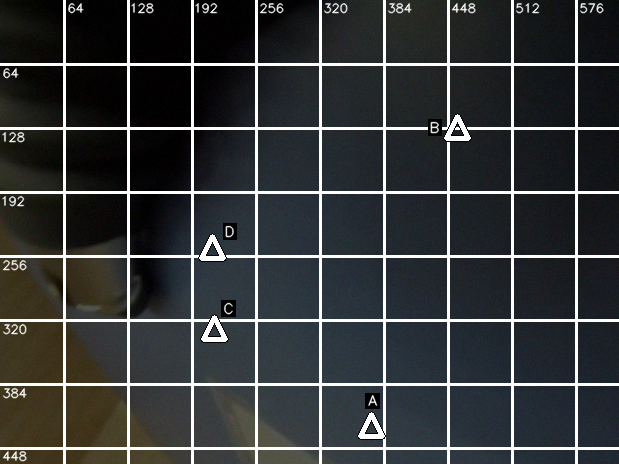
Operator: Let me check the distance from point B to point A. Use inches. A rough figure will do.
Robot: 3
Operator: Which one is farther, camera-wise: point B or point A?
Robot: point A
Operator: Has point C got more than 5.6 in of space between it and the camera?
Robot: No
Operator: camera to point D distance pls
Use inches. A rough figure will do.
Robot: 3
